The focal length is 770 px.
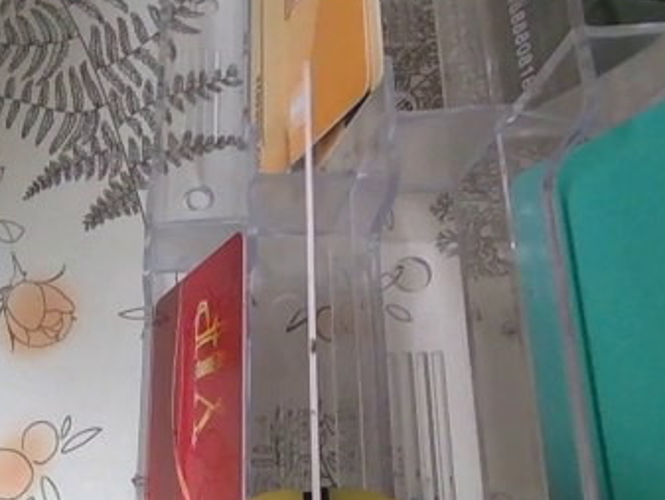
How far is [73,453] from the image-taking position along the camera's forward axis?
7.08 inches

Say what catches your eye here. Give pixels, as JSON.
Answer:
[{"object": "thin white card", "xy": [310, 279]}]

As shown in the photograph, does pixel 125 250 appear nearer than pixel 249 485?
No

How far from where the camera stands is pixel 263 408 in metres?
0.184

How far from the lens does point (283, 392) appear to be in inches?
7.30

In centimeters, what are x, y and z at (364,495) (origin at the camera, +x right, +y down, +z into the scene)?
(0.4, 2.8, 8.9)

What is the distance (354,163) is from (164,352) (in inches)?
2.61

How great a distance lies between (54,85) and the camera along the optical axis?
0.215m

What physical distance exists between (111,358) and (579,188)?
121 mm

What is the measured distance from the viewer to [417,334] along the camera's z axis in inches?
7.52

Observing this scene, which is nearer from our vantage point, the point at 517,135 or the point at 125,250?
the point at 517,135

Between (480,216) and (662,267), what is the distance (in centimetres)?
10.0

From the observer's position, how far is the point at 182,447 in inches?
6.18

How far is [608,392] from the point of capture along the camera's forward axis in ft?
0.348

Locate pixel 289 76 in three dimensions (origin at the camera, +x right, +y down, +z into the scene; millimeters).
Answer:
(-9, -37, 162)

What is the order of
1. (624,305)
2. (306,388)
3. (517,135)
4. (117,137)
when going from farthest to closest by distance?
(117,137) → (306,388) → (517,135) → (624,305)

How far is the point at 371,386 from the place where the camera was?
186mm

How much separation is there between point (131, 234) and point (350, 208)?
2.67 inches
